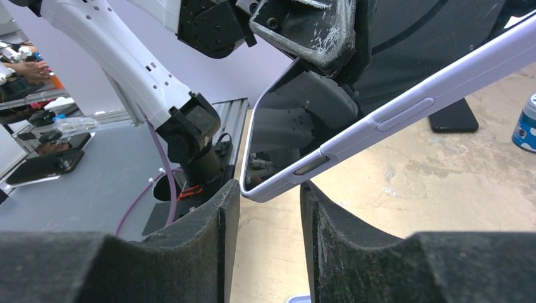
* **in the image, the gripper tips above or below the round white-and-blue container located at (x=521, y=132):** below
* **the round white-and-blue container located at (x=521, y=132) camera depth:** 16 in
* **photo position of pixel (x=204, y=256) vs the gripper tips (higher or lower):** lower
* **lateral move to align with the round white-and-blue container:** right 14 in
